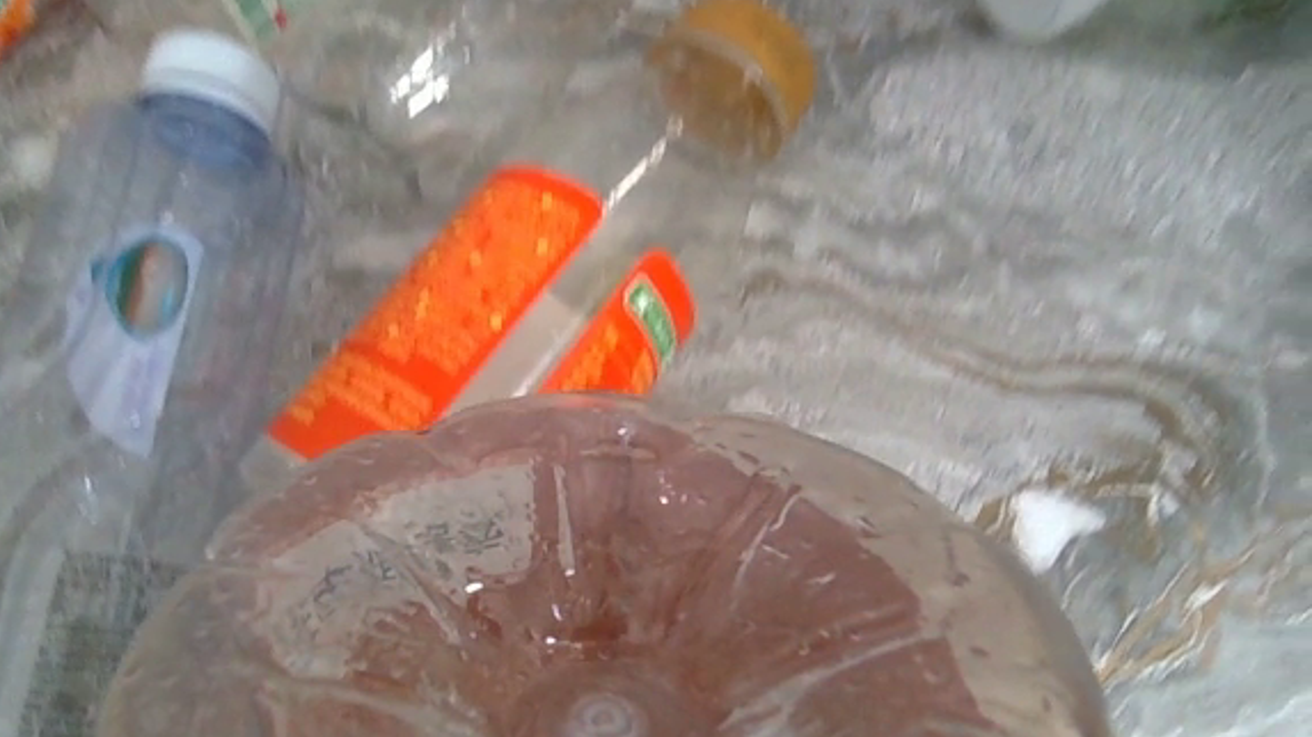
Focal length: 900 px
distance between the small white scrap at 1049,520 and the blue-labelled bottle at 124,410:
23.2 centimetres
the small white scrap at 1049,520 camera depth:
21.3 centimetres
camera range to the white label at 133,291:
23.8 centimetres
